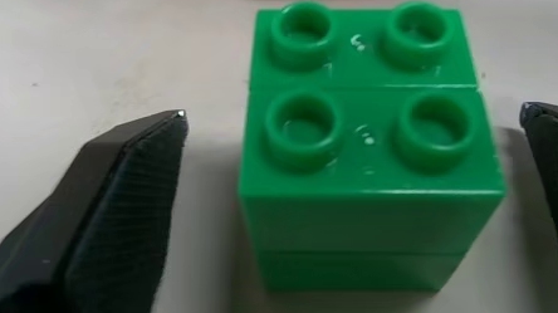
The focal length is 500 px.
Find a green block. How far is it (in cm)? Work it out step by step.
Location: (288, 272)
Opposite edges: (260, 271), (454, 271)
Span in the image = 454 - 260 = 194 px
Physical span ≈ 3.0 cm
Depth = focal length * physical span / span in the image = 500 * 3.0 / 194 = 7.7 cm
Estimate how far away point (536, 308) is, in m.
0.082
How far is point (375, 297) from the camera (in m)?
0.084
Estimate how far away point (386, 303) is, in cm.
8.4
